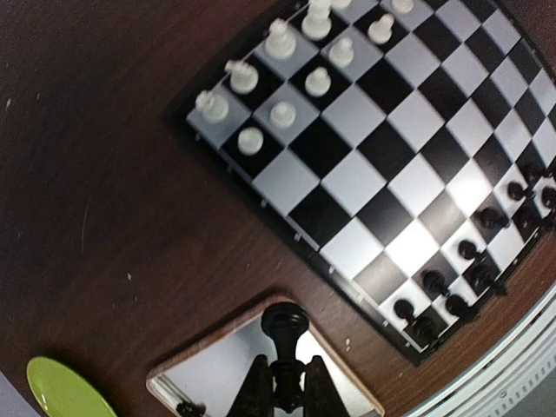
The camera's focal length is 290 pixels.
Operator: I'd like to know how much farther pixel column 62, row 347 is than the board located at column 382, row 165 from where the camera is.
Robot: 6 centimeters
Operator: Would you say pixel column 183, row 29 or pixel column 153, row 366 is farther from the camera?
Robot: Pixel column 153, row 366
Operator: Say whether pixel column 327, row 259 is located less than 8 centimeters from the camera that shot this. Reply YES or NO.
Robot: NO
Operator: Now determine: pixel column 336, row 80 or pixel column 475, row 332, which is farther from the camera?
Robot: Pixel column 475, row 332
